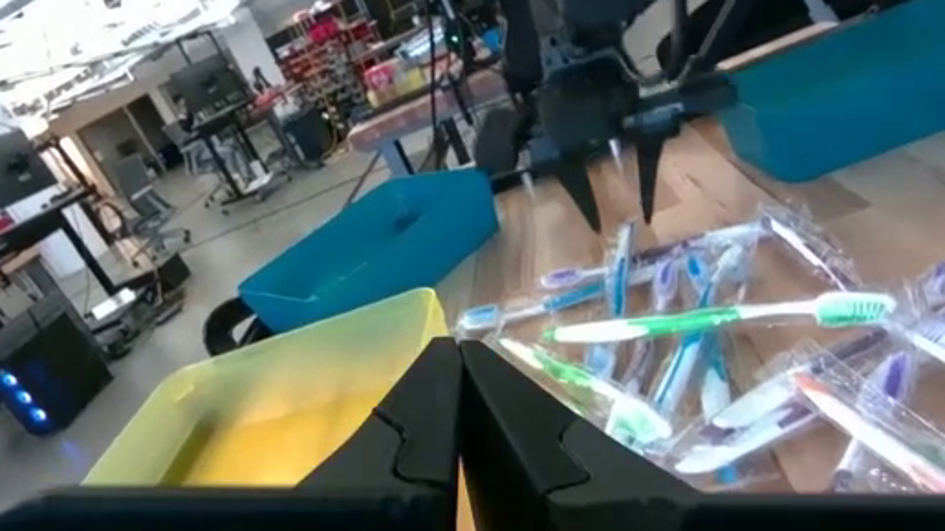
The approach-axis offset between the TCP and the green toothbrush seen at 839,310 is 7.4 in.
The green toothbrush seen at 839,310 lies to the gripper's right.
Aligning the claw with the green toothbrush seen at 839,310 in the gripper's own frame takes 8.5 in right and 2.7 in down.
